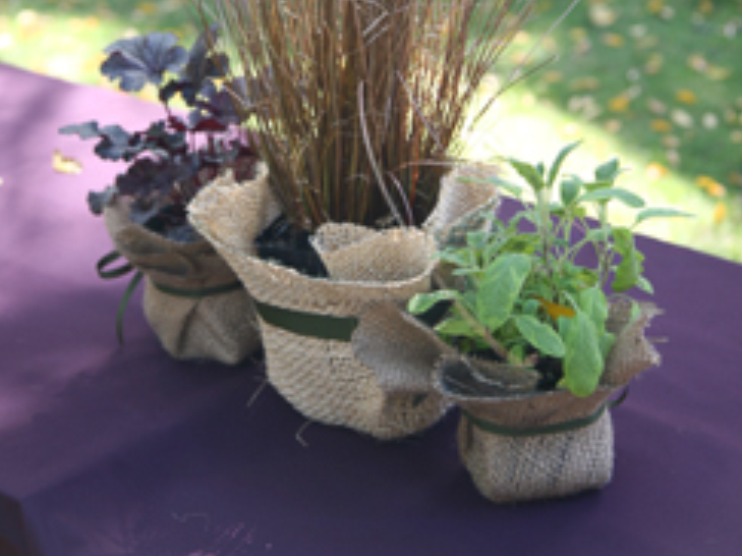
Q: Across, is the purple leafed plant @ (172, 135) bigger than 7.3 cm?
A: yes
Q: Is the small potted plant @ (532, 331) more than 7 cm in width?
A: yes
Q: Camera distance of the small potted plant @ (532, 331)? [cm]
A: Roughly 110.2 cm from the viewpoint.
